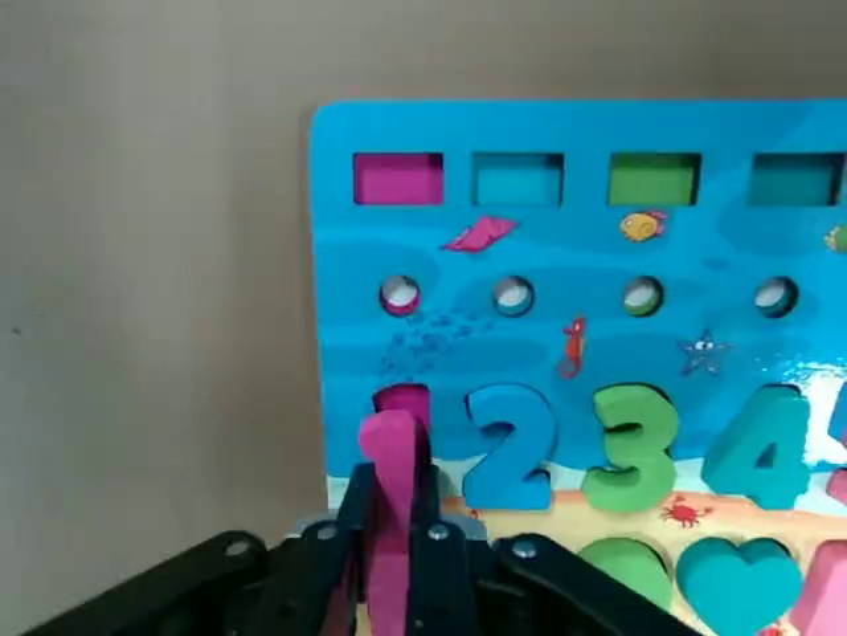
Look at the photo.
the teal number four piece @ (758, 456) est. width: 3.0cm
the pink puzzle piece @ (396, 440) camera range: 15.6cm
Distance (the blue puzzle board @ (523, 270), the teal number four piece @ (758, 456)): 9.6cm
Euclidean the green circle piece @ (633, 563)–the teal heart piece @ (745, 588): 3.9cm
